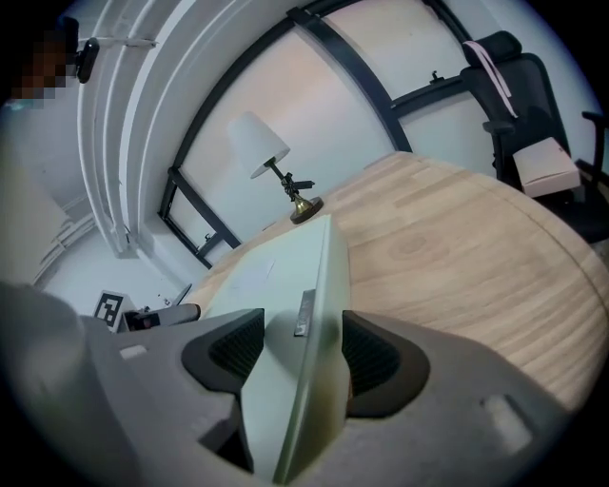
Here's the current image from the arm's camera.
Work out whether the spot at pixel 272,340 or the spot at pixel 276,300 is the more distant one.
=> spot at pixel 276,300
Estimate how far from the lens the spot at pixel 214,124 is. Measure in cm. Number only.
=> 81.1
I'd like the distance from the camera to the spot at pixel 359,269. Measure in cm. Number only.
=> 16.9
What's the distance from my viewpoint to the spot at pixel 268,344, in cm? Number only.
=> 9.1
Camera-to-spot at pixel 230,188 range, in cm? Number only.
=> 112.1
how far is it the spot at pixel 272,340 to the spot at pixel 194,300
Measure in cm. Number only.
=> 76.3
